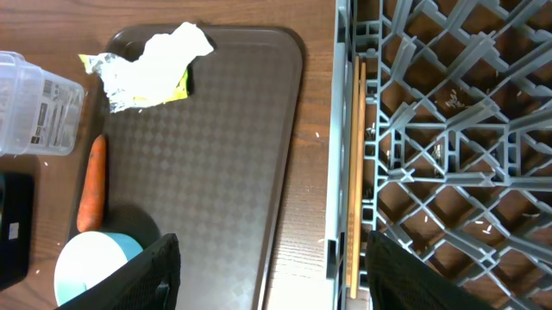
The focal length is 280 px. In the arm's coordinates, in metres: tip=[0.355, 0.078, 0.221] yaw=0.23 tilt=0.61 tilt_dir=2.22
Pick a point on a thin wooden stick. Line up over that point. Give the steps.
Thin wooden stick: pixel (359, 173)
Spot straight below the gripper: (330, 209)
Offset right in the picture ≈ 0.032 m
Offset up in the picture ≈ 0.039 m
Picture right, in the arm's axes = (cos(yaw), sin(yaw)) = (cos(0.23), sin(0.23)) = (0.974, 0.228)
Picture up, in the arm's axes = (-sin(yaw), cos(yaw)) = (-0.228, 0.974)
Move = offset right × picture right + offset up × picture up = 0.032 × (0.974, 0.228) + 0.039 × (-0.228, 0.974) = (0.022, 0.045) m
New position = tip + move = (0.355, 0.078) + (0.022, 0.045) = (0.377, 0.123) m
Length of the move = √(0.022² + 0.045²) = 0.050 m
Lined up to begin with (within 0.02 m)? 0.050 ≥ 0.02, so no
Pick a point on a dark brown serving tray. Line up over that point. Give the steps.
Dark brown serving tray: pixel (198, 155)
Spot straight below the gripper: (330, 209)
Offset right in the picture ≈ -0.167 m
Offset up in the picture ≈ 0.066 m
Picture right, in the arm's axes = (cos(yaw), sin(yaw)) = (cos(0.23), sin(0.23)) = (0.974, 0.228)
Picture up, in the arm's axes = (-sin(yaw), cos(yaw)) = (-0.228, 0.974)
Move = offset right × picture right + offset up × picture up = -0.167 × (0.974, 0.228) + 0.066 × (-0.228, 0.974) = (-0.178, 0.026) m
New position = tip + move = (0.355, 0.078) + (-0.178, 0.026) = (0.177, 0.104) m
Length of the move = √((-0.178)² + 0.026²) = 0.180 m
Lined up to begin with (within 0.02 m)? 0.180 ≥ 0.02, so no
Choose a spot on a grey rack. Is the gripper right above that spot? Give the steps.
Grey rack: pixel (457, 176)
Spot straight below the gripper: (330, 209)
Offset right in the picture ≈ 0.121 m
Offset up in the picture ≈ 0.036 m
Picture right, in the arm's axes = (cos(yaw), sin(yaw)) = (cos(0.23), sin(0.23)) = (0.974, 0.228)
Picture up, in the arm's axes = (-sin(yaw), cos(yaw)) = (-0.228, 0.974)
Move = offset right × picture right + offset up × picture up = 0.121 × (0.974, 0.228) + 0.036 × (-0.228, 0.974) = (0.110, 0.063) m
New position = tip + move = (0.355, 0.078) + (0.110, 0.063) = (0.465, 0.141) m
Length of the move = √(0.110² + 0.063²) = 0.127 m
Lined up (within 0.02 m)? 0.127 ≥ 0.02, so no
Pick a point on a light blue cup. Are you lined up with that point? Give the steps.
Light blue cup: pixel (97, 252)
Spot straight below the gripper: (330, 209)
Offset right in the picture ≈ -0.300 m
Offset up in the picture ≈ -0.062 m
Picture right, in the arm's axes = (cos(yaw), sin(yaw)) = (cos(0.23), sin(0.23)) = (0.974, 0.228)
Picture up, in the arm's axes = (-sin(yaw), cos(yaw)) = (-0.228, 0.974)
Move = offset right × picture right + offset up × picture up = -0.300 × (0.974, 0.228) + (-0.062) × (-0.228, 0.974) = (-0.278, -0.129) m
New position = tip + move = (0.355, 0.078) + (-0.278, -0.129) = (0.077, -0.051) m
Length of the move = √((-0.278)² + (-0.129)²) = 0.306 m
Lined up (within 0.02 m)? 0.306 ≥ 0.02, so no
